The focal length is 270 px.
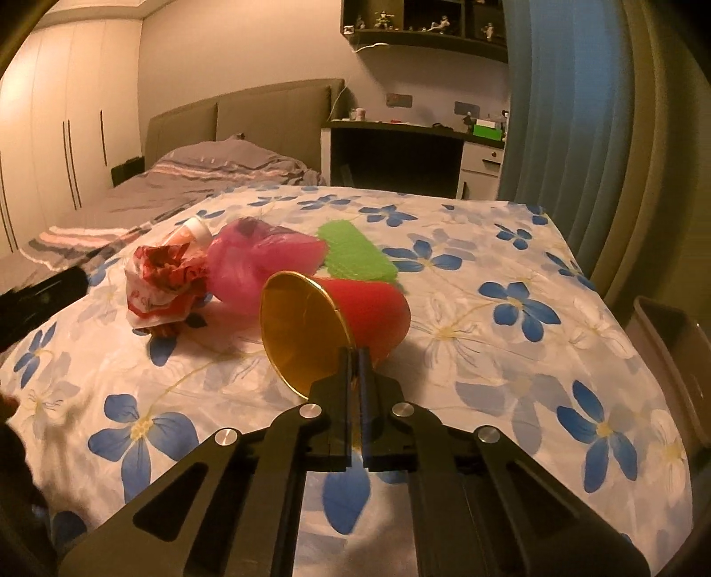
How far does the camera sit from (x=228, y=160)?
53.55 inches

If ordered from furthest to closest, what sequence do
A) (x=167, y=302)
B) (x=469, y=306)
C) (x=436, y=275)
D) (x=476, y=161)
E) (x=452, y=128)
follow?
(x=452, y=128) → (x=476, y=161) → (x=436, y=275) → (x=469, y=306) → (x=167, y=302)

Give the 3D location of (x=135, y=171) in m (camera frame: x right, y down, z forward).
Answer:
(-2.002, -1.097, 1.745)

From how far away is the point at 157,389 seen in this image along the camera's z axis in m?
0.160

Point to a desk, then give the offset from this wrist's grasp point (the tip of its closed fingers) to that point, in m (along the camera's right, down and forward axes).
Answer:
(413,146), offset (0.312, -0.793, 1.154)

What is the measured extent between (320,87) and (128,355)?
1.770 m

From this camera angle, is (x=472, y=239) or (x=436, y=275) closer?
(x=436, y=275)

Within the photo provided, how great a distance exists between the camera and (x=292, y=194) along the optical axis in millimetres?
562

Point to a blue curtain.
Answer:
[568, 111]

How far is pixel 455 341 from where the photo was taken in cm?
21.8

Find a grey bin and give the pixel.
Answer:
(666, 346)

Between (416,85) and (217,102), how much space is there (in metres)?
1.419

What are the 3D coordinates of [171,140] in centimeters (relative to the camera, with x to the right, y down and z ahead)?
(-144.5, -119.8, 158.6)

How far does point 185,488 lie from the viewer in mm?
47

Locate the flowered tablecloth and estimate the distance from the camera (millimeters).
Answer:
(510,399), 167 millimeters

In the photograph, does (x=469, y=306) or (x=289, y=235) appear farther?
(x=469, y=306)

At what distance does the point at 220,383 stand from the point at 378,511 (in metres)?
0.136

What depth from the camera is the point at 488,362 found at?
19.9cm

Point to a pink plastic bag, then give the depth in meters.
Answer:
(253, 266), 0.207 meters

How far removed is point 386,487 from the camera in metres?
0.123

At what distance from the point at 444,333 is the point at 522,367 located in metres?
0.077

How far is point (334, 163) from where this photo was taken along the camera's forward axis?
1346 mm

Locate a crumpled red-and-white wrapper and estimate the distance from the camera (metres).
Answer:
[160, 279], 0.173 metres
